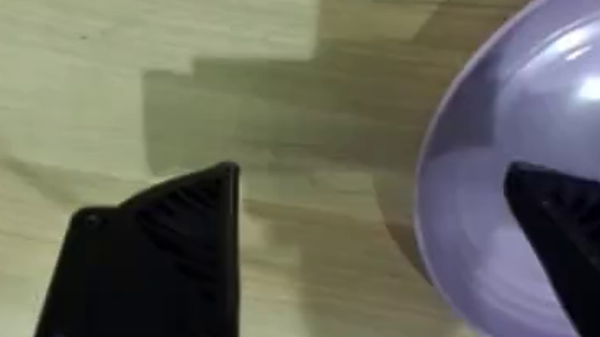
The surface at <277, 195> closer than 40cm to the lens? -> yes
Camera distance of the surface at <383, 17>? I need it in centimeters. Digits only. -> 23.1
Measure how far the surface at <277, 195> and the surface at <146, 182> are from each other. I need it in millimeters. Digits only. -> 57
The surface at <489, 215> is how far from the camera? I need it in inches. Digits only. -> 10.2
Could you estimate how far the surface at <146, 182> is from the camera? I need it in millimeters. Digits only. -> 253
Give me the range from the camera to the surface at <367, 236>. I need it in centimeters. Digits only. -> 26.8
